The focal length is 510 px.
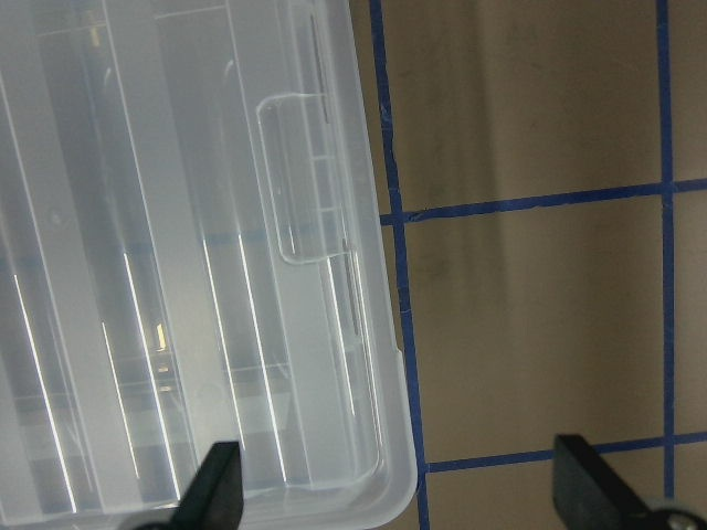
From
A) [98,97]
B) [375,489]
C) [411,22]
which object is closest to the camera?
[375,489]

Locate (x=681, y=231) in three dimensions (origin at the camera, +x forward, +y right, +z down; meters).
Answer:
(0.454, 0.288, -0.030)

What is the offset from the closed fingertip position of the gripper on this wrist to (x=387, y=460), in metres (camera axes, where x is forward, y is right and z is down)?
(0.156, 0.008, 0.063)

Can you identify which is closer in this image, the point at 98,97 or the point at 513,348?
the point at 98,97

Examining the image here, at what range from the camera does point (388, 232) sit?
45.2 centimetres

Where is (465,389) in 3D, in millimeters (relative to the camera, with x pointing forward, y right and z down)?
(475, 102, 115)

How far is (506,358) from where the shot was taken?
471mm

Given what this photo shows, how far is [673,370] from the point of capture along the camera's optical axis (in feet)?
1.557

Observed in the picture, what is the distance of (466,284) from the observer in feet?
1.507

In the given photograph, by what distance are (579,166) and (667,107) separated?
8.8cm

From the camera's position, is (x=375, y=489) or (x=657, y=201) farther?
(x=657, y=201)

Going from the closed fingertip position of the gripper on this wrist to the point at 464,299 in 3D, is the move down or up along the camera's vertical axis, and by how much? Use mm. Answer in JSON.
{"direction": "up", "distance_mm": 26}

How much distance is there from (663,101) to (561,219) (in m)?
0.129

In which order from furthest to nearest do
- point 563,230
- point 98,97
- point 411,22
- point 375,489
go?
point 563,230 → point 411,22 → point 98,97 → point 375,489

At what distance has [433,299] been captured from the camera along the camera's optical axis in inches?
18.16

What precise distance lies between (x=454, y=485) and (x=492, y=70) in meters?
0.379

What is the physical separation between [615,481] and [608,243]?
0.381 m

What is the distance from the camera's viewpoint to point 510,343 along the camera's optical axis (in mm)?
469

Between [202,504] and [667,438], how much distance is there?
0.511 metres

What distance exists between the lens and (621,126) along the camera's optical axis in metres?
0.438

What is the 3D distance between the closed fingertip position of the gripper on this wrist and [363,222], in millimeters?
157

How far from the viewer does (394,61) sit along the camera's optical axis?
1.404 feet

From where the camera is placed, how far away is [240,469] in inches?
5.79

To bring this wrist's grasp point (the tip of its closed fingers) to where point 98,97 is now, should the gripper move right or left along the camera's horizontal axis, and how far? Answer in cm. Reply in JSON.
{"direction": "left", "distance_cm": 20.3}

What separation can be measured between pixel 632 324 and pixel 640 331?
11 mm

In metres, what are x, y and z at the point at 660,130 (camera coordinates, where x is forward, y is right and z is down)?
(0.439, 0.261, -0.115)

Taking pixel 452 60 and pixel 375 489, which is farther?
pixel 452 60
